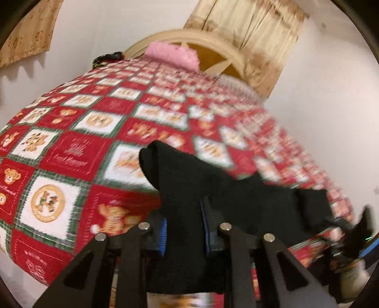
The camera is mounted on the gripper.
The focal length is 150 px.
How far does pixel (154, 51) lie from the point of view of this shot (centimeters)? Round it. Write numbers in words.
One hundred eight centimetres
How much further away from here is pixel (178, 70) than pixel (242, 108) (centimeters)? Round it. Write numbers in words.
Twenty-four centimetres
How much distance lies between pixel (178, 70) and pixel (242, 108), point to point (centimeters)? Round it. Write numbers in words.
Sixty-five centimetres
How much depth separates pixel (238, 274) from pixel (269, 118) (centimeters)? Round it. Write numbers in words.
Ninety-eight centimetres
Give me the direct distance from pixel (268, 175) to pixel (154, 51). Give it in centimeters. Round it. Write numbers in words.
One hundred forty-one centimetres
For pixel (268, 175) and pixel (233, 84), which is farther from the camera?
Pixel (233, 84)
